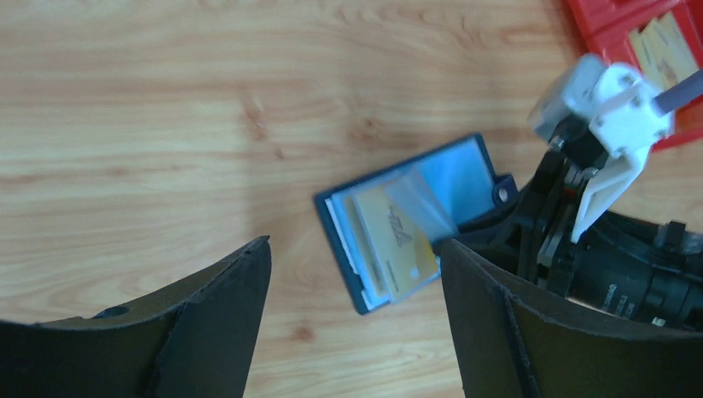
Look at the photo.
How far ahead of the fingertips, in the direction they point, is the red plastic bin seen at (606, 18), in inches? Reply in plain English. Measured along the approach axis, the fingertips are short of the red plastic bin seen at (606, 18) by 9 inches.
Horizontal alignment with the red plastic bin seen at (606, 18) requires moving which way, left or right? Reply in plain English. Relative to the end effector, the red plastic bin seen at (606, 18) falls on the right.
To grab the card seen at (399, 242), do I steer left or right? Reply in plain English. With the gripper as reference, the card seen at (399, 242) sits to the right.
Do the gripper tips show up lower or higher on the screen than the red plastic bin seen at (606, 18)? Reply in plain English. In the frame, the gripper tips appear lower than the red plastic bin seen at (606, 18).
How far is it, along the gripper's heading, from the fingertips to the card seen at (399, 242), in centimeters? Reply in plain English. Along the tool axis, the card seen at (399, 242) sits beyond the tool tip by 8 centimeters.
